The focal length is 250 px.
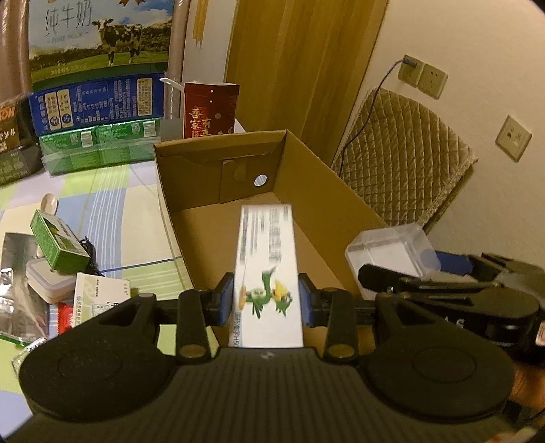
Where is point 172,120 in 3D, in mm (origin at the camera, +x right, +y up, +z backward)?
(-191, 195, -460)

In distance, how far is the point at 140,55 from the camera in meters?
0.322

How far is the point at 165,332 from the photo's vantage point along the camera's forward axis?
10.32 inches

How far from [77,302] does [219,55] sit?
69.4 cm

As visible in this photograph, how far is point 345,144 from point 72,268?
2.772 feet

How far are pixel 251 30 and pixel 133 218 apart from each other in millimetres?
542

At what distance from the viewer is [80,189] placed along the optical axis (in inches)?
15.18

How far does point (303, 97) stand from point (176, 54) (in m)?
0.850

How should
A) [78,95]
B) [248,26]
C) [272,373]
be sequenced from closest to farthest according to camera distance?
[272,373] → [78,95] → [248,26]

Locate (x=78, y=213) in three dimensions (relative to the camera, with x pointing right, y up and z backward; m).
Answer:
(-0.323, 0.007, -0.348)

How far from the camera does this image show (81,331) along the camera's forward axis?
0.185 feet

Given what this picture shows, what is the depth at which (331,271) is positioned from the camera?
14.65 inches

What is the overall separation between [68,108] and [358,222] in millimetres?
518

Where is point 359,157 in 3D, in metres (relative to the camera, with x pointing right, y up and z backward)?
(0.306, 0.199, -0.799)

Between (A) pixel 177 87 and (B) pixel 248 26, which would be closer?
(A) pixel 177 87

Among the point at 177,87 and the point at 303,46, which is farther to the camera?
the point at 303,46

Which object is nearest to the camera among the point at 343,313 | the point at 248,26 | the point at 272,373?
the point at 272,373

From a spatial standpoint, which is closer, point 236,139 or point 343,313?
point 343,313

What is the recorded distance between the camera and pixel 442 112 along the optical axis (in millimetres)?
552

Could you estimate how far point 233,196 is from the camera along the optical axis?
432 millimetres

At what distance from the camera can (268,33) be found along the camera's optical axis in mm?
552

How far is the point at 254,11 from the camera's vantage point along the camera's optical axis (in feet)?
1.612

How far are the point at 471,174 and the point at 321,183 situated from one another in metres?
0.506
